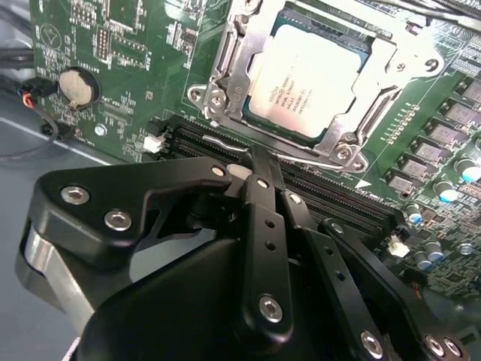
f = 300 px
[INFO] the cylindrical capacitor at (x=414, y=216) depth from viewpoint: 0.162 m.
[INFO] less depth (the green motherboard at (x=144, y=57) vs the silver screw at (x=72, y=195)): The silver screw.
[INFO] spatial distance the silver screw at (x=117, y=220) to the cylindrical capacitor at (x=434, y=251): 0.180 m.
